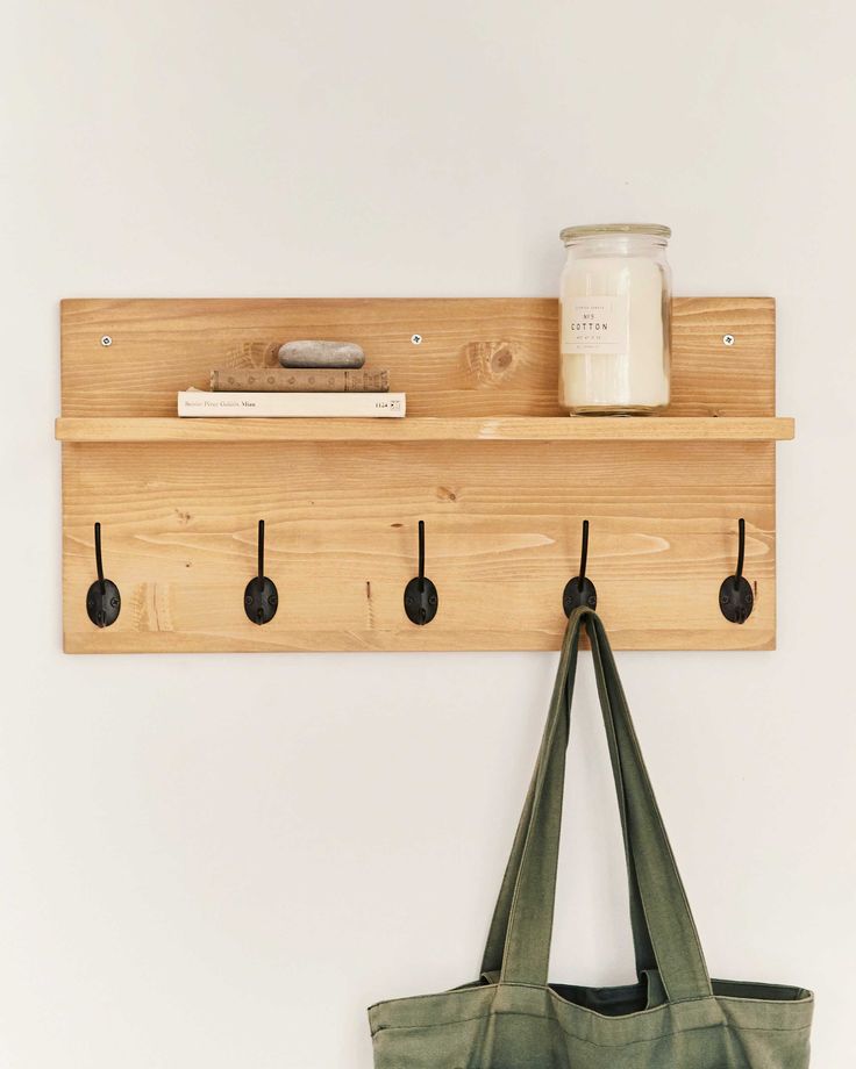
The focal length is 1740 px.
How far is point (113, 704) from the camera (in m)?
1.628
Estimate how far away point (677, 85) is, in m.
1.617
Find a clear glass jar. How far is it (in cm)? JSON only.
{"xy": [614, 321], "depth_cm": 150.1}
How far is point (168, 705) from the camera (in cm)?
162.9
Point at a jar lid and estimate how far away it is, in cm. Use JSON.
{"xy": [615, 229], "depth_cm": 153.4}
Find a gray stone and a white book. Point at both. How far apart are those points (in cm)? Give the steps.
Gray stone: at (321, 354), depth ≈ 154.3 cm
White book: at (290, 403), depth ≈ 150.8 cm
Difference in the image plane ≈ 5.2 cm
Depth difference = 154.3 - 150.8 = 3.5 cm
Total distance = sqrt(difference in the image plane^2 + depth difference^2) = sqrt(5.2^2 + 3.5^2) = 6.3 cm
